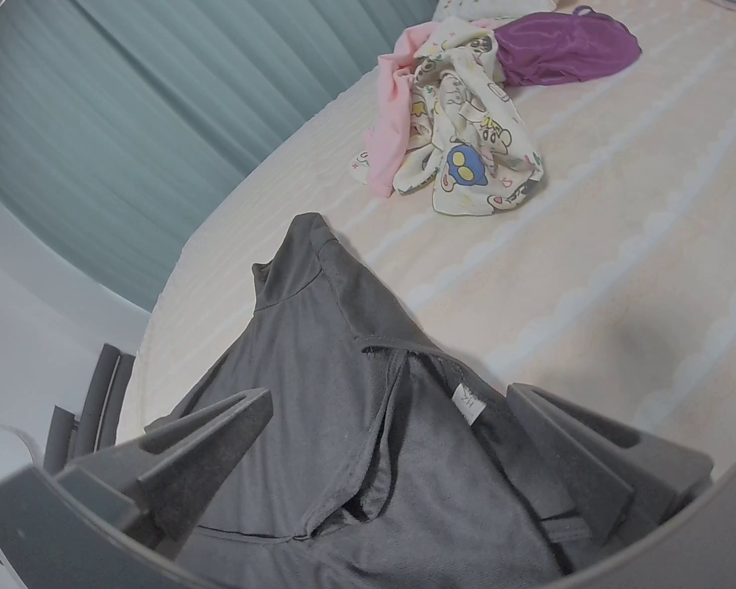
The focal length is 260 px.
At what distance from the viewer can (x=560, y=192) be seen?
0.163m

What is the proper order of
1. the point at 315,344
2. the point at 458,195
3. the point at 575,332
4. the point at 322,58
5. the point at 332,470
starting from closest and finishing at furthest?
1. the point at 575,332
2. the point at 332,470
3. the point at 458,195
4. the point at 315,344
5. the point at 322,58

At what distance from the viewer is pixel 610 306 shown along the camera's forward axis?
0.379ft

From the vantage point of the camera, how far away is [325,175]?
0.458 meters

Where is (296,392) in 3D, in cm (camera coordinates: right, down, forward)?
(-6.6, 9.2, 23.1)

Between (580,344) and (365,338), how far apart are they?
0.135 meters

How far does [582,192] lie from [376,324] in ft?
0.623

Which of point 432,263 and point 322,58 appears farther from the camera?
point 322,58

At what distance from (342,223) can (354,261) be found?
0.102 meters

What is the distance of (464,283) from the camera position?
0.185 metres

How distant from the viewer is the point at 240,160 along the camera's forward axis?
1.337 m

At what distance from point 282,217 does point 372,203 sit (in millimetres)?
254

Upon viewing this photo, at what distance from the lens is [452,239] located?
0.210 meters

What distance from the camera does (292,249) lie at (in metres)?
0.357

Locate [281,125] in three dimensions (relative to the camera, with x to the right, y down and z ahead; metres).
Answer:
(-0.505, -0.935, 1.238)

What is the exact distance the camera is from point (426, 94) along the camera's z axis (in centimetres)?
23.4

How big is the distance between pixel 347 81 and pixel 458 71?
1.361m

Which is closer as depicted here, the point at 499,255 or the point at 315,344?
the point at 499,255

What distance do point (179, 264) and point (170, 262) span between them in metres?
0.976

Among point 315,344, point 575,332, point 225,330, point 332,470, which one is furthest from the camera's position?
point 225,330

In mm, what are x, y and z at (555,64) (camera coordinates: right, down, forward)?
(228, -274, 190)

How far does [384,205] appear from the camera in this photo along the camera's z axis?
290 millimetres
